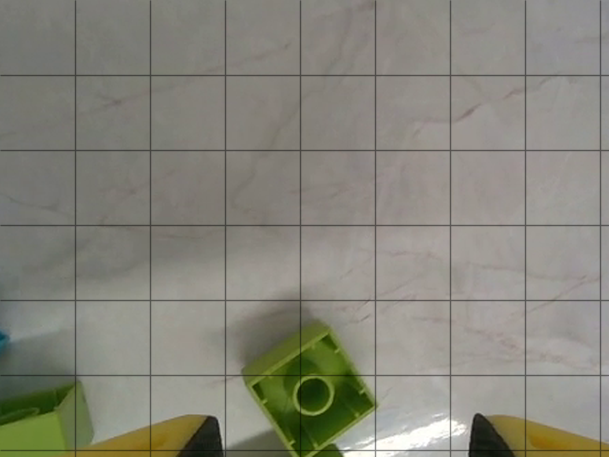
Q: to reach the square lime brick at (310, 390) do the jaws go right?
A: no
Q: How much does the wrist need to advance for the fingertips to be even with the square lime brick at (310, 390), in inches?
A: 2.8 inches
